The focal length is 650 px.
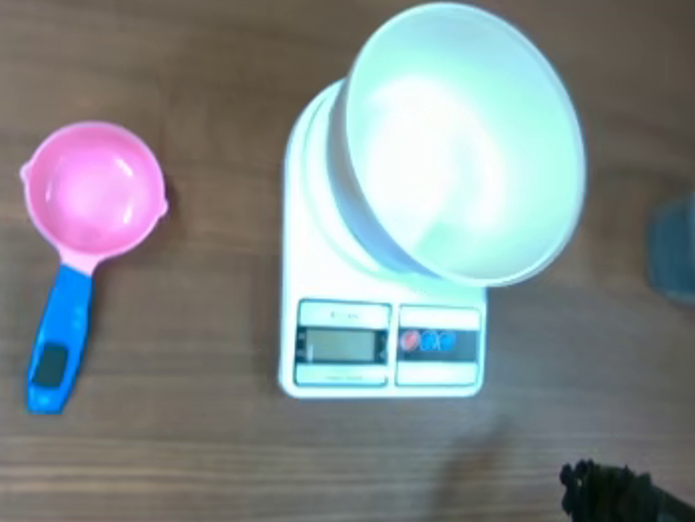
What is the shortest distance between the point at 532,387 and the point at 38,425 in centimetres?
35.3

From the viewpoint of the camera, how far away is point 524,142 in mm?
442

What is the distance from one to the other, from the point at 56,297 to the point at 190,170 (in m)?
0.12

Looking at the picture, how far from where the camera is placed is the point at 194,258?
400 mm

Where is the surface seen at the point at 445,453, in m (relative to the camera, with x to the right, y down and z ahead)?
(0.068, 0.136, 0.463)

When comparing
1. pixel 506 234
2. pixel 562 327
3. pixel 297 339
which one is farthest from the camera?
pixel 562 327

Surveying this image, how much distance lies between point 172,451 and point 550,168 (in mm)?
296

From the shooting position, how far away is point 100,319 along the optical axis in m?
0.37

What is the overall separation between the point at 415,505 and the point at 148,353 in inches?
8.30

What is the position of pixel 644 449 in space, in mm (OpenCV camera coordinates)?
(241, 154, 552)

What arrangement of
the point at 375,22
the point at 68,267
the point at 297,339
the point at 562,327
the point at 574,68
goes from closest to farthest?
1. the point at 68,267
2. the point at 297,339
3. the point at 375,22
4. the point at 562,327
5. the point at 574,68

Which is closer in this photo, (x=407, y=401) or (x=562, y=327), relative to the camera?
(x=407, y=401)

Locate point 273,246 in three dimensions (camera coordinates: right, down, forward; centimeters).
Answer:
(-4.9, -1.0, 42.6)

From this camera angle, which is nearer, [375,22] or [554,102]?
[554,102]

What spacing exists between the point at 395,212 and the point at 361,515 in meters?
0.20

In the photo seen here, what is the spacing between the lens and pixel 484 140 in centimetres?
45.7

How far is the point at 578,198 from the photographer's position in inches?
16.25

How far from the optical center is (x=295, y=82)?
1.483ft

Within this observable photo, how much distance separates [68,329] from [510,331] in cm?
32.2

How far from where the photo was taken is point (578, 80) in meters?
0.58

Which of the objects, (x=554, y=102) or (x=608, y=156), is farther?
(x=608, y=156)

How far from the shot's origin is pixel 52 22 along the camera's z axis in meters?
0.38

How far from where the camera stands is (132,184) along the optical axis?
1.234 feet
